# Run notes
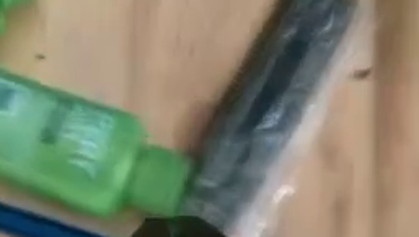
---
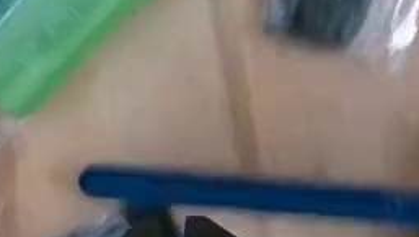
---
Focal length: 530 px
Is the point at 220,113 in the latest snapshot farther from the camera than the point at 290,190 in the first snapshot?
No
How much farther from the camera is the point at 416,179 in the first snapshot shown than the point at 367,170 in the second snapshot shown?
0.061m
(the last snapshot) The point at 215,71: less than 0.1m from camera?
No
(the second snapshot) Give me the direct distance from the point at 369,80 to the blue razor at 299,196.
0.037m
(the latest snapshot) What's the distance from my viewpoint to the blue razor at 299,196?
0.146m
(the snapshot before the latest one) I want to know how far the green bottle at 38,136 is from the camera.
0.168m
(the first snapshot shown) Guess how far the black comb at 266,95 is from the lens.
0.210m
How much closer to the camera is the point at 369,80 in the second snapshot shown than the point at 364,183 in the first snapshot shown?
0.058m
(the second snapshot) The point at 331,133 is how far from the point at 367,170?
0.014m
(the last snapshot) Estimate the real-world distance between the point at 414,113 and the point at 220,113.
0.052m
